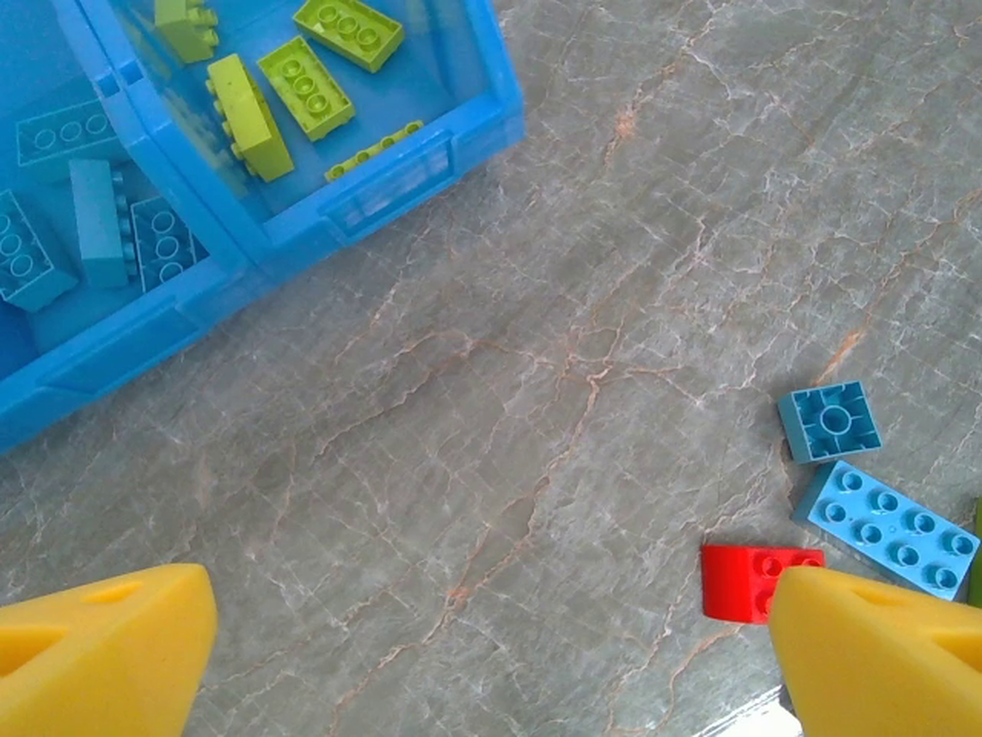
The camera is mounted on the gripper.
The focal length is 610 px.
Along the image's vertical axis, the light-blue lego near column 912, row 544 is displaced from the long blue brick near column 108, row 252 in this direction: down.
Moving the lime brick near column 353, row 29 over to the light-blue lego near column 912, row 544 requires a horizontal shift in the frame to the right.
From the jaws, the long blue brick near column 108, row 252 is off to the left as seen in the photo.
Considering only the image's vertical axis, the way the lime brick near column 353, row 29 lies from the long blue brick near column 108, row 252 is up.
